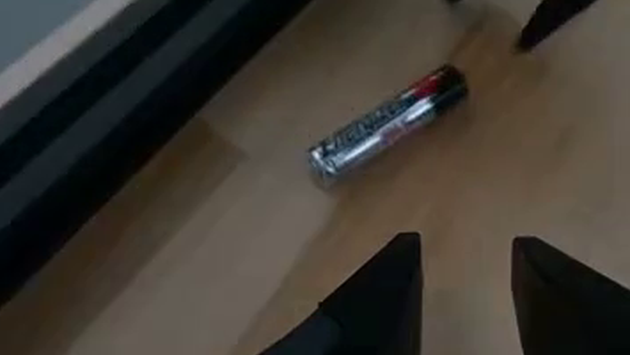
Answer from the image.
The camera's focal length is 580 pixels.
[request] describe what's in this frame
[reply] A silver, black and red battery lies on a wood-look surface next to a long dark bar, with black gripper jaws at the bottom edge.
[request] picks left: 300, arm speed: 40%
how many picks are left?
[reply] 300 picks
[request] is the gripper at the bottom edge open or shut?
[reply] It's open, with a gap between the two jaws.
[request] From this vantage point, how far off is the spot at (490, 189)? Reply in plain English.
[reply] The spot at (490, 189) sits about 132 mm away.
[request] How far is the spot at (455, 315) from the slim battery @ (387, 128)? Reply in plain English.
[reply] That's roughly 44 mm.
